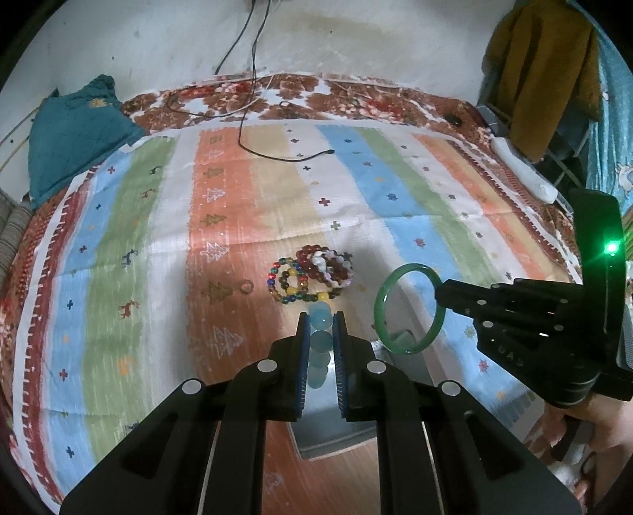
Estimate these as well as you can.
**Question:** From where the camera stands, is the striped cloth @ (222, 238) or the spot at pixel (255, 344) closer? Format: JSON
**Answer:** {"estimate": "spot at pixel (255, 344)"}

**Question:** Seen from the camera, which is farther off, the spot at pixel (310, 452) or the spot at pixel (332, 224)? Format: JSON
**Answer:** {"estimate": "spot at pixel (332, 224)"}

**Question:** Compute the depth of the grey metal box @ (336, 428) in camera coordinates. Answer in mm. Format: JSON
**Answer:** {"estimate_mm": 215}

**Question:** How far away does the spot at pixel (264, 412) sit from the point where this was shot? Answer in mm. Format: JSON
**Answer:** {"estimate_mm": 61}

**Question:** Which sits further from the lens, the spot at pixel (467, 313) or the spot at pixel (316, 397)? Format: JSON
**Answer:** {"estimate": "spot at pixel (316, 397)"}

